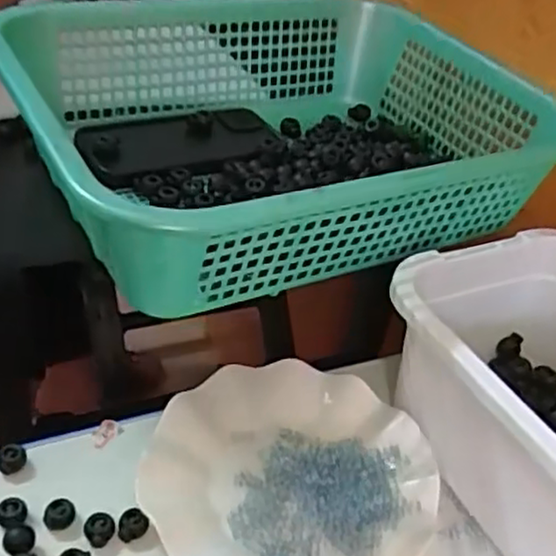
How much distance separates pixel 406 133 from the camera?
657mm

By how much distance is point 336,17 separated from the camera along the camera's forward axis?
2.151 feet

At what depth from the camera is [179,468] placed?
1.504ft

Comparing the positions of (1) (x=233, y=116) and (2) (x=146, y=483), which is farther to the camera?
(1) (x=233, y=116)

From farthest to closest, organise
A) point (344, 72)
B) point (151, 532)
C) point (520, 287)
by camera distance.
point (344, 72)
point (520, 287)
point (151, 532)

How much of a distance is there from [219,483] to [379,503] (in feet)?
0.339

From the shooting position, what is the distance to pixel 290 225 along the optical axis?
40.5 centimetres

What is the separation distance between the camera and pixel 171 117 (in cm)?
62.1

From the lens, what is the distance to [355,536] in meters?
0.427

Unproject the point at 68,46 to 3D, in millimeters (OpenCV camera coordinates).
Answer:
(-164, -182, 550)

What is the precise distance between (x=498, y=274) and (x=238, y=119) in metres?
0.261

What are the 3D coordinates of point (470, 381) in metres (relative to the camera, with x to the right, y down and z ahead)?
(0.110, 0.059, 0.401)

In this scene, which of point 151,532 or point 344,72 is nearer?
point 151,532

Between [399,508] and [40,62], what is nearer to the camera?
[399,508]

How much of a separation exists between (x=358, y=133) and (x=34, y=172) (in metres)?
0.283

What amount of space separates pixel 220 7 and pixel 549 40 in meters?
0.309

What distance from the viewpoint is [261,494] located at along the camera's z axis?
452 mm

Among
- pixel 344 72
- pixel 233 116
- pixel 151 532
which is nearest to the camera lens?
pixel 151 532

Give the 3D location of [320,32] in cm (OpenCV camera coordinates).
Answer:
(4.0, -23.2, 66.2)

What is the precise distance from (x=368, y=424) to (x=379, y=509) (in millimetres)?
70

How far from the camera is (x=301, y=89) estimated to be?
685 millimetres

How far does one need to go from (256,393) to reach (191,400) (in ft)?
0.156

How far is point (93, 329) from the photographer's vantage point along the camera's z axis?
66.9 centimetres
